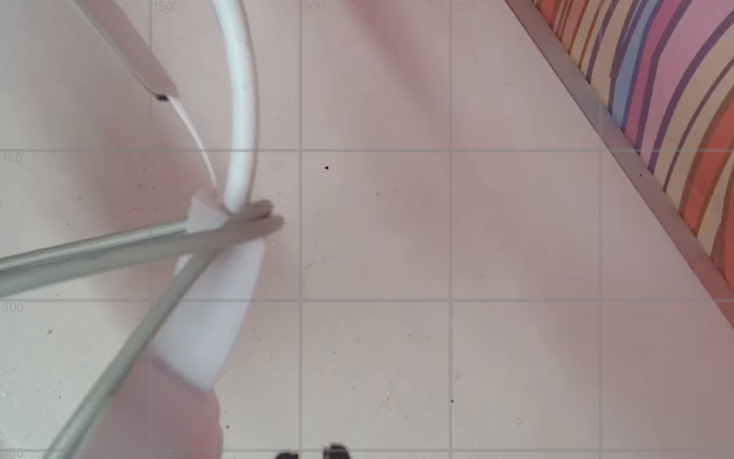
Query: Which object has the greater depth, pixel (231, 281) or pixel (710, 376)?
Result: pixel (710, 376)
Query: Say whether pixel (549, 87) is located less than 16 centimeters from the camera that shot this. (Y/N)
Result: N
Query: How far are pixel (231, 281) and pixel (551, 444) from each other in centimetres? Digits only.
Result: 29.6
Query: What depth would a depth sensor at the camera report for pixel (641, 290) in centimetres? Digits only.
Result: 37.3
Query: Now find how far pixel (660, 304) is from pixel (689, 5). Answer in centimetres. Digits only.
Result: 19.1
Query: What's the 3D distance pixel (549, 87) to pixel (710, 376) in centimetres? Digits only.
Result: 22.6
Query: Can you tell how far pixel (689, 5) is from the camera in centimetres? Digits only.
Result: 32.5
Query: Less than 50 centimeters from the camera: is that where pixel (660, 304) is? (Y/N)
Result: Y
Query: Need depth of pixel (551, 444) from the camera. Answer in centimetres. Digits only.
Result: 33.5
